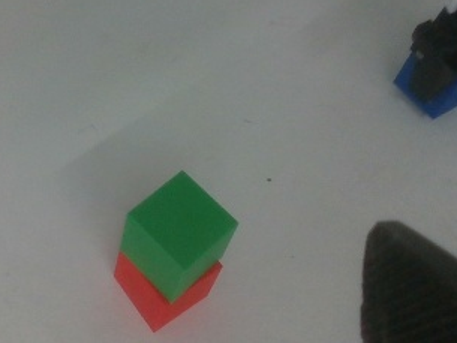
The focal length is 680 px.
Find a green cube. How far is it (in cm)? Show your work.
Position in the image: (177, 232)
Opposite edges: (140, 270), (212, 198)
Apparent size = √((212 - 140)² + (270 - 198)²) = 102 px
Real size ≈ 6.6 cm
Distance = focal length × real size / apparent size = 680 × 6.6 / 102 = 44.0 cm
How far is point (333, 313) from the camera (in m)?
0.493
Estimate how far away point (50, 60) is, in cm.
62.0
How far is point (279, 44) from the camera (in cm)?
66.3
